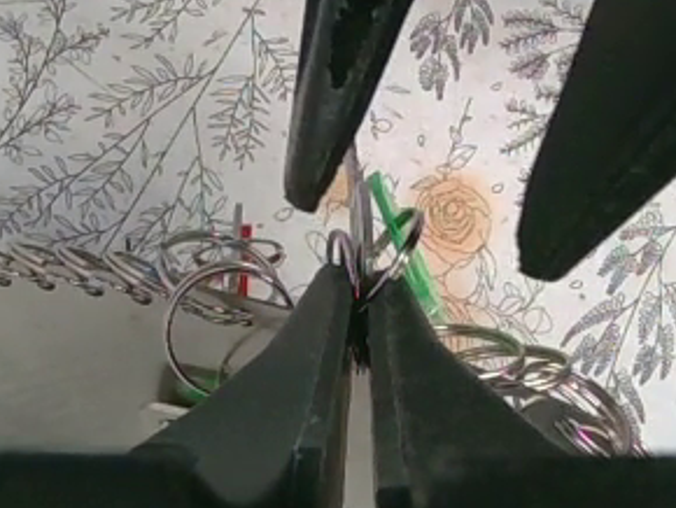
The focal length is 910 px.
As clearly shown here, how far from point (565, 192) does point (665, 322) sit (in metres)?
0.200

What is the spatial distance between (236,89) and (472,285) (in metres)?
0.098

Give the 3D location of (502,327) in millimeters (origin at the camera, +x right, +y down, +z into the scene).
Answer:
(52, 23, 286)

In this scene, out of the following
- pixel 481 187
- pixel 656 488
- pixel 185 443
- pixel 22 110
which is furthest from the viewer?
pixel 481 187

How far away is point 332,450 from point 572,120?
58 millimetres

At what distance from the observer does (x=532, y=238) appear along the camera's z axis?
0.405 feet

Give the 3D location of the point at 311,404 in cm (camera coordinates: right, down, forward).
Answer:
(-0.3, 1.5, 9.1)

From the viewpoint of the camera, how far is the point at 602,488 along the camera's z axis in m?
0.034

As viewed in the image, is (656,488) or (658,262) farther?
(658,262)

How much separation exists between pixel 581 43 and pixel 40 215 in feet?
0.616

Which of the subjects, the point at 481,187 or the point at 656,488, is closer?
the point at 656,488

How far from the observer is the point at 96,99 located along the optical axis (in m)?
0.279

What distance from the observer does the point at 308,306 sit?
0.125 meters

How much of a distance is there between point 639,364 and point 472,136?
9.2 cm

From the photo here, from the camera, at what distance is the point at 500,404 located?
0.298 feet

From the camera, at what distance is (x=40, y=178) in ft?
0.884

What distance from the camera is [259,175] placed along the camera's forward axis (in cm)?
28.3

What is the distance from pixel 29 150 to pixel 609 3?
0.199 metres

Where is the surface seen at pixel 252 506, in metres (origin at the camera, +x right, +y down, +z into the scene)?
(-0.004, 0.012, 0.044)

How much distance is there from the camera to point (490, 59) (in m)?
0.312

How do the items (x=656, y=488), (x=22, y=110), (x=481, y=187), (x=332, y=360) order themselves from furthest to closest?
(x=481, y=187), (x=22, y=110), (x=332, y=360), (x=656, y=488)

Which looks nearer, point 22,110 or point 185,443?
point 185,443

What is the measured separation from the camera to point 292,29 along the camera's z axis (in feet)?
0.982
